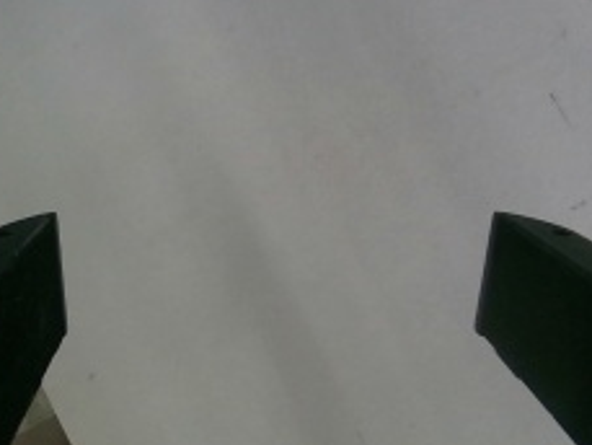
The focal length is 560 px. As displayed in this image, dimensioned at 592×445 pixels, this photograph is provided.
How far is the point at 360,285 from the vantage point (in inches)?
9.06

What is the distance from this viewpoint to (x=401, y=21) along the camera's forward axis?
241mm

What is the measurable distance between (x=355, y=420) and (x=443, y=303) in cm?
5.7

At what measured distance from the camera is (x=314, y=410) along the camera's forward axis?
225mm

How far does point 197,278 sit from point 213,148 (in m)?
0.05

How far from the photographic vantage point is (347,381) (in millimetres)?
227

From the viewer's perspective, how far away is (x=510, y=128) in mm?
241

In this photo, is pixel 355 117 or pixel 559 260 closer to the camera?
pixel 559 260

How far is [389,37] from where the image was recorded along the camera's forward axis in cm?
24.0

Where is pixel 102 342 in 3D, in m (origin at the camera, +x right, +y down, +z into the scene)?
(-0.078, 0.049, 0.219)

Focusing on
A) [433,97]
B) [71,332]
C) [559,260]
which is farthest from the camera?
[433,97]

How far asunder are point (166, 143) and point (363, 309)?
104 millimetres

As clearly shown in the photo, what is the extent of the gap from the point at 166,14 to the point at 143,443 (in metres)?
0.18

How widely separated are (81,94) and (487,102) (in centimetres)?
16.8

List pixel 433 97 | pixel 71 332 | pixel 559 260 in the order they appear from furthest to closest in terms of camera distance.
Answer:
1. pixel 433 97
2. pixel 71 332
3. pixel 559 260

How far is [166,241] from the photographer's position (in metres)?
0.23

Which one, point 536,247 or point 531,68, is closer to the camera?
point 536,247

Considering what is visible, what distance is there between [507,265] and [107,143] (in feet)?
0.57

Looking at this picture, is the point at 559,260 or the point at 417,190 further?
the point at 417,190

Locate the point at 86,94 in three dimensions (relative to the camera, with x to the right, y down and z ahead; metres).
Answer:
(-0.088, -0.054, 0.227)

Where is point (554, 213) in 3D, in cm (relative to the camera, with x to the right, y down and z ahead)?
(10.2, -0.4, 24.0)

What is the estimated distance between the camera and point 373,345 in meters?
0.23

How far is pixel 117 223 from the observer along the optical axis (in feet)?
0.73
